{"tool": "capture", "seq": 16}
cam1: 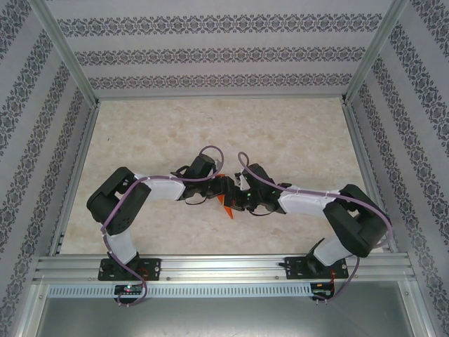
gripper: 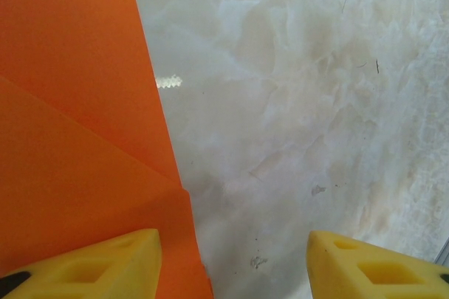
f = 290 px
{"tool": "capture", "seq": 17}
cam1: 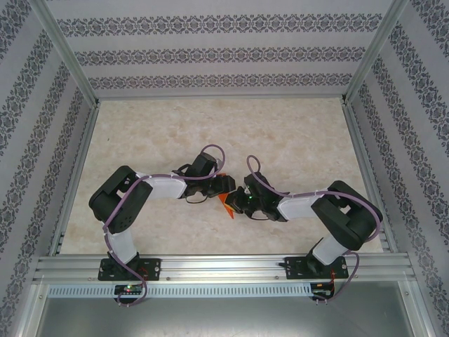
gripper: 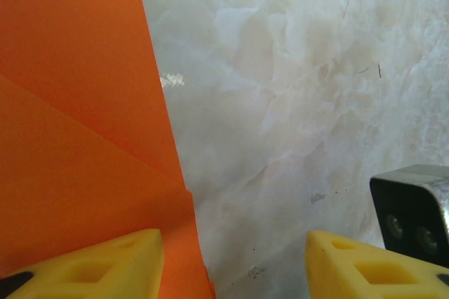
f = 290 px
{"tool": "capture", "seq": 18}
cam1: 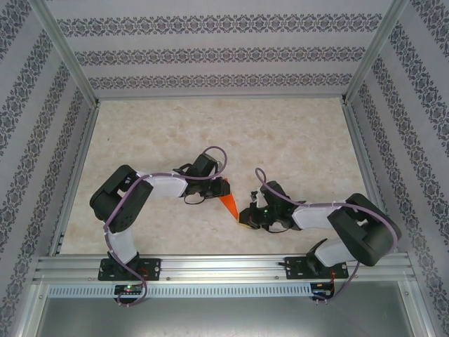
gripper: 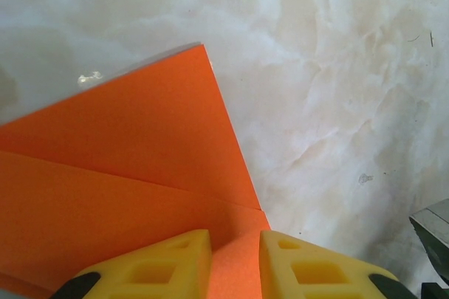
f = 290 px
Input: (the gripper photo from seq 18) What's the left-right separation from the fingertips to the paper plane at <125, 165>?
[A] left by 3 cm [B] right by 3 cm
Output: A
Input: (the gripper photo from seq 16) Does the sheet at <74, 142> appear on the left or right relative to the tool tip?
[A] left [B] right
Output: A
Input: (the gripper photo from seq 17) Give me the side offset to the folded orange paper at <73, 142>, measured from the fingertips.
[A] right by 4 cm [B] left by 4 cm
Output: B
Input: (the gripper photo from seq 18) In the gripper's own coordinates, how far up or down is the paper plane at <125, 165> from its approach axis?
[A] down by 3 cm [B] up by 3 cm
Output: B
